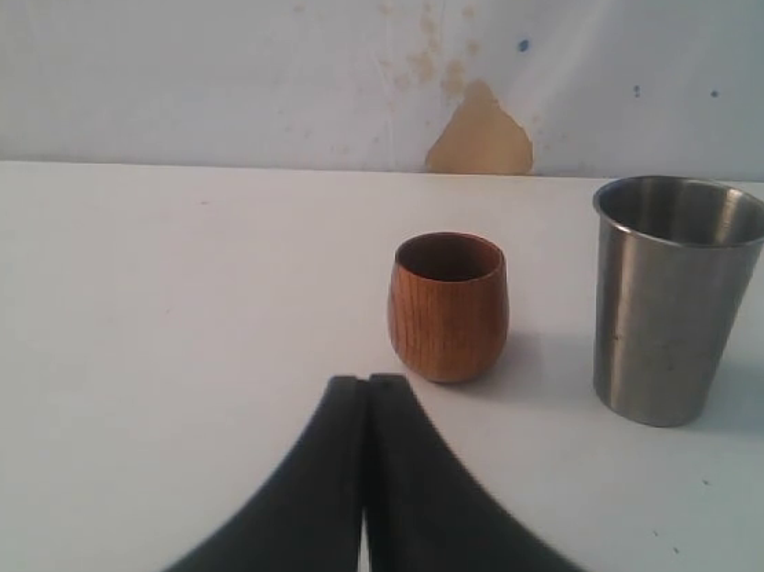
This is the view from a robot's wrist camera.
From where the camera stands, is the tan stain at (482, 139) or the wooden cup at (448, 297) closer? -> the wooden cup
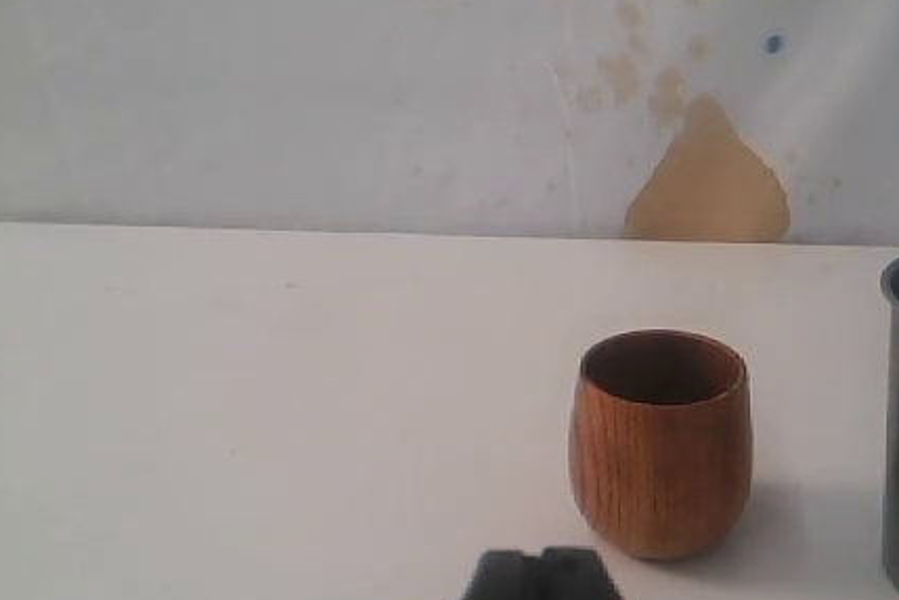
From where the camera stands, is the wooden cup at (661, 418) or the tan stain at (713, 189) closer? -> the wooden cup
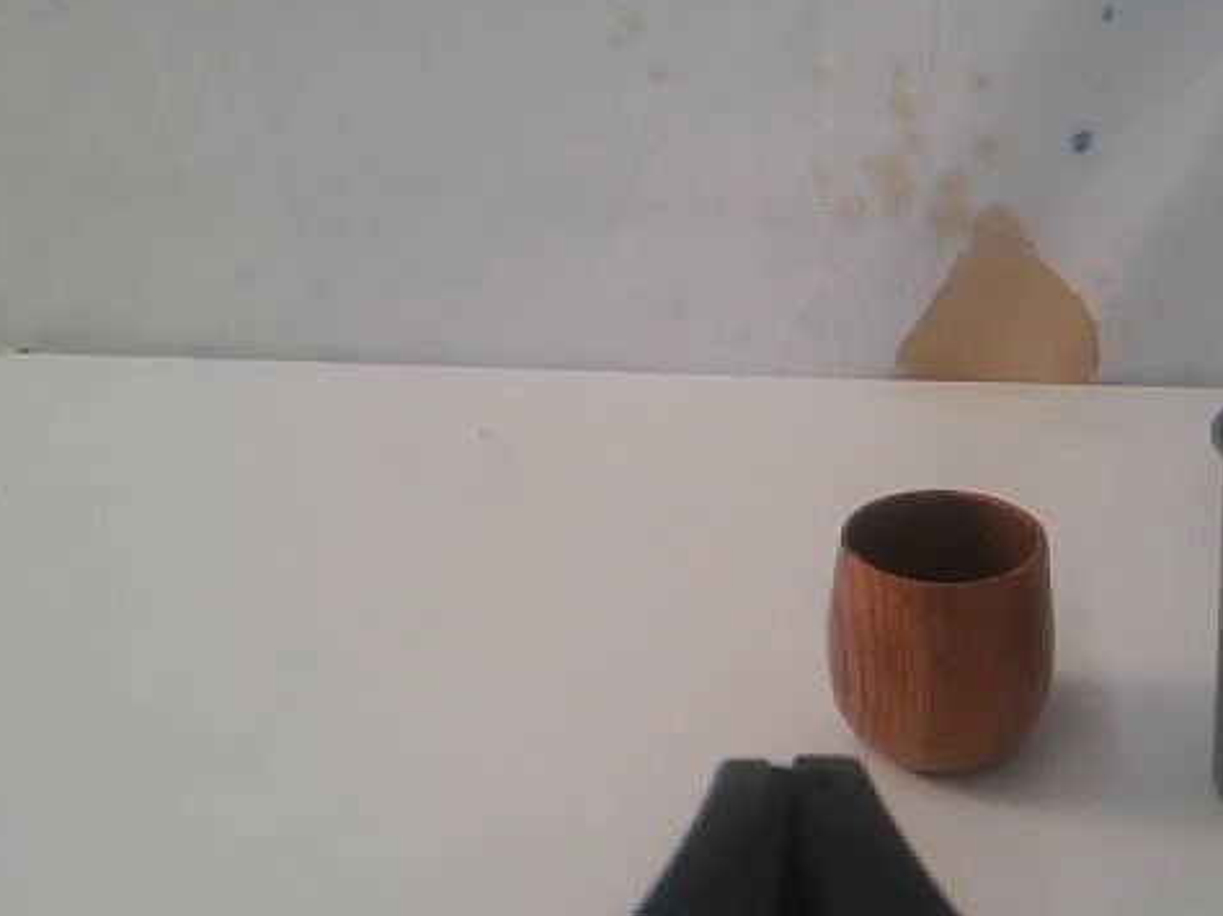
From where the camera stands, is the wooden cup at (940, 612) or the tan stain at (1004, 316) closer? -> the wooden cup
